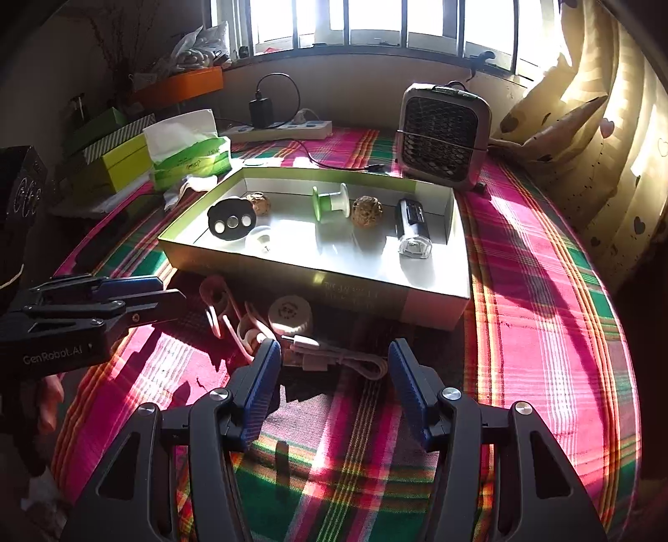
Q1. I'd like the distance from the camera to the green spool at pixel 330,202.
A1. 227 mm

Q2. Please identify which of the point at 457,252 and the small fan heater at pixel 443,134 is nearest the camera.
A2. the point at 457,252

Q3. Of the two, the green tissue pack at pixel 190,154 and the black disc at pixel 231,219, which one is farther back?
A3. the green tissue pack

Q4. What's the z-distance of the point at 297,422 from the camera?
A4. 123 mm

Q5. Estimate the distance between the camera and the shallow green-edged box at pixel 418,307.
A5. 146 mm

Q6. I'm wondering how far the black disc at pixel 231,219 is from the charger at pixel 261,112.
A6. 390 mm

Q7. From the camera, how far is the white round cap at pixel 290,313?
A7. 153 mm

